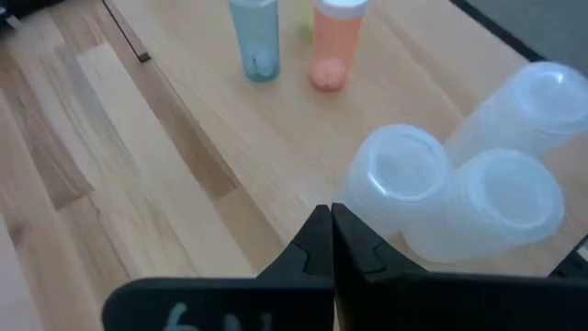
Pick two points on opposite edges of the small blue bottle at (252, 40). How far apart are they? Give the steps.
Real size ≈ 2.2 cm
Edge pixels: (237, 41), (278, 39)
Size in pixels = sqrt((278 - 237)^2 + (41 - 39)^2) = 41 px
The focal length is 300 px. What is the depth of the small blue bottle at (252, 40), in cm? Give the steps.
Depth = focal length * real size / size in pixels = 300 * 2.2 / 41 = 16.1 cm
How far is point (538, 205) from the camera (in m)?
0.093
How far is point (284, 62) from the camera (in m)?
0.191
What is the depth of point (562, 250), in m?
0.146
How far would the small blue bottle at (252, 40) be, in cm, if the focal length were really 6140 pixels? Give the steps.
Depth = focal length * real size / size in pixels = 6140 * 2.2 / 41 = 329.5 cm
